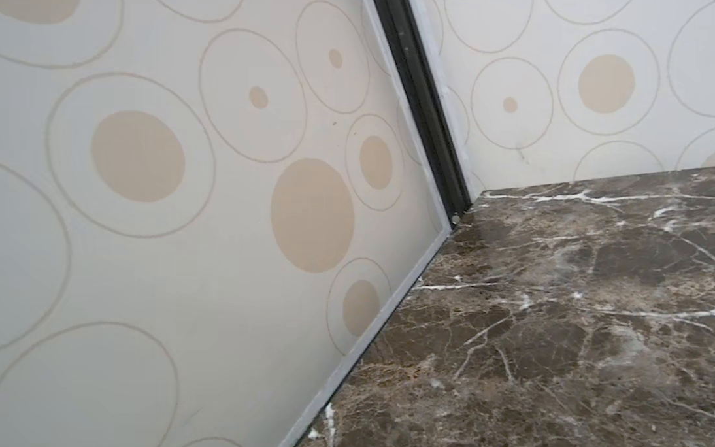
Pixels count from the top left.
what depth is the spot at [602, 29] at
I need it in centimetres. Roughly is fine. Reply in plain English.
The camera is separated from the spot at [602, 29] by 42 cm.
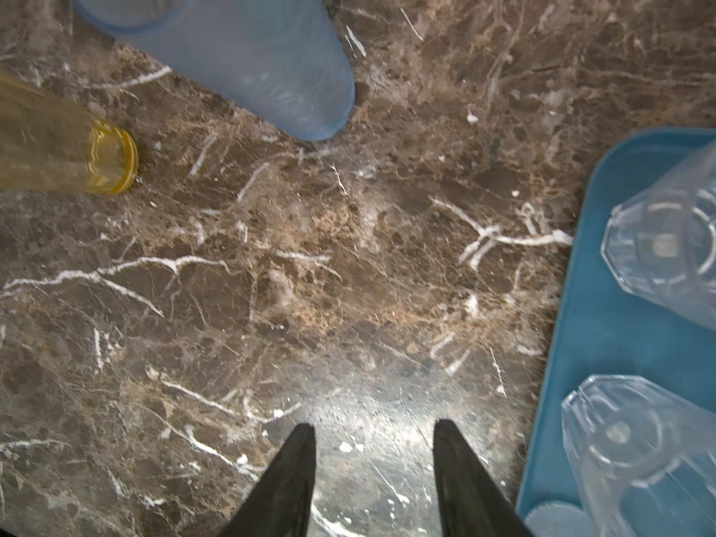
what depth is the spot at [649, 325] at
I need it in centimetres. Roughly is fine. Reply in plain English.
The camera is separated from the spot at [649, 325] by 17 cm.
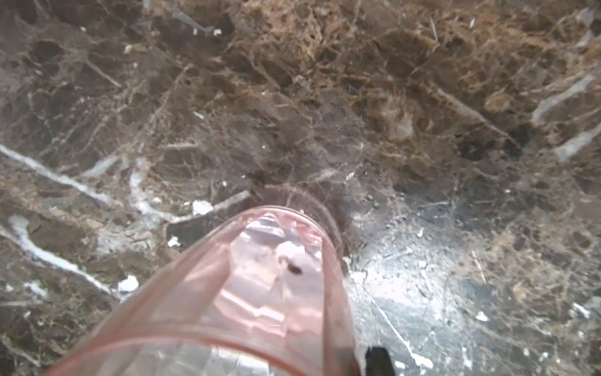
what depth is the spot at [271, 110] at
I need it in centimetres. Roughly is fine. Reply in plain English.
The camera is separated from the spot at [271, 110] by 14 cm.
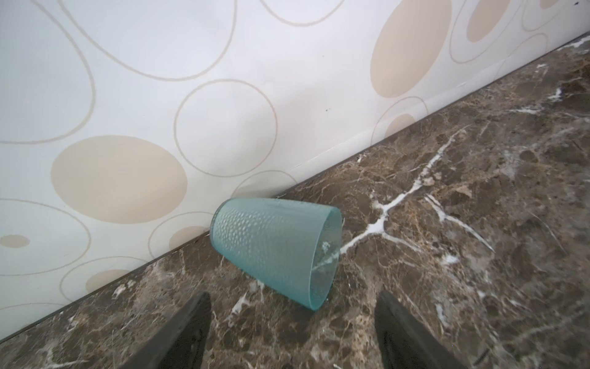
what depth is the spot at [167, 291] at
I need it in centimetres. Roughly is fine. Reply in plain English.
The camera is separated from the spot at [167, 291] by 23 cm.
